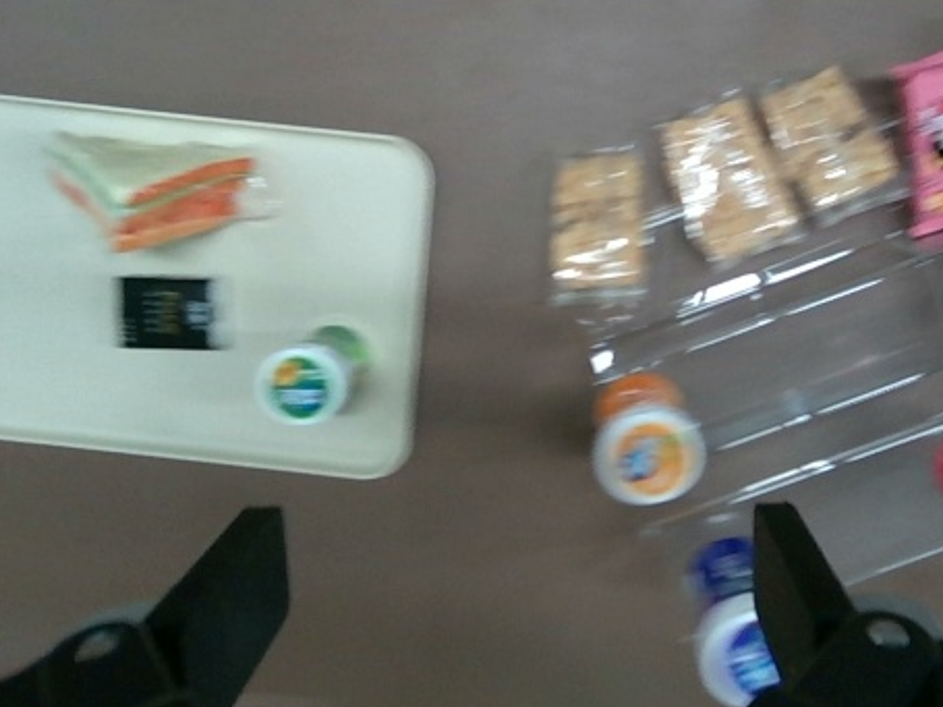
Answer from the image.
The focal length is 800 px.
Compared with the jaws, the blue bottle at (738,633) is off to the right.
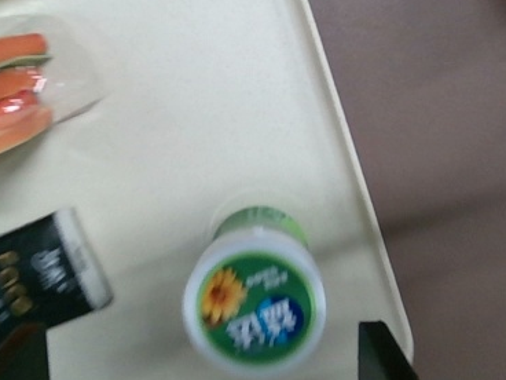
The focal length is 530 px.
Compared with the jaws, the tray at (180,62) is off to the left.
